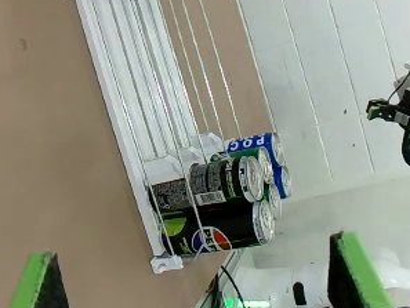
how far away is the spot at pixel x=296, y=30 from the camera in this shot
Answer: The depth is 166.8cm.
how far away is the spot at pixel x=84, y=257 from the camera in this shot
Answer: The depth is 50.4cm.
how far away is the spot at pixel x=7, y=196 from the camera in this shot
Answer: The depth is 42.0cm.
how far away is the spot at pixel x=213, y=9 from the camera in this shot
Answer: The depth is 101.3cm.
